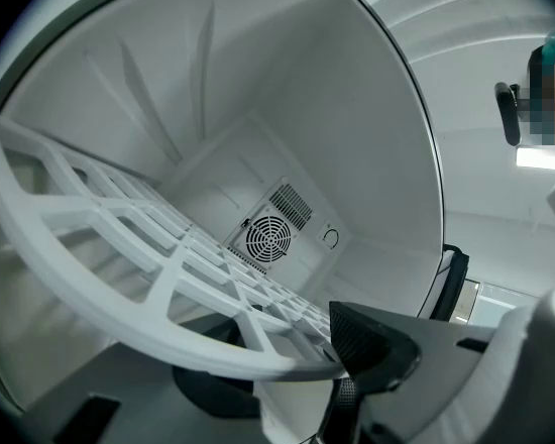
Prompt: What's the distance to the round fan vent at (267, 235) from the camera position in millimetres?
Response: The round fan vent at (267, 235) has a depth from the camera of 249 mm.

Prompt: The spot at pixel (168, 135) and the round fan vent at (267, 235): distance in millimetres?
Response: Straight-line distance, the spot at pixel (168, 135) to the round fan vent at (267, 235): 189 mm.

Prompt: Work out how far the spot at pixel (293, 139) is from the camera's viewpoint. Answer in millimetres.
Response: Measured from the camera, the spot at pixel (293, 139) is 215 mm away.

Prompt: Compare the depth of the spot at pixel (228, 180) and the spot at pixel (168, 135). Which is farther?
Response: Comparing the spot at pixel (168, 135) and the spot at pixel (228, 180), the more distant object is the spot at pixel (228, 180).

Prompt: i need the depth for the spot at pixel (371, 237)
Answer in millimetres.
Response: The spot at pixel (371, 237) is at a depth of 282 mm.

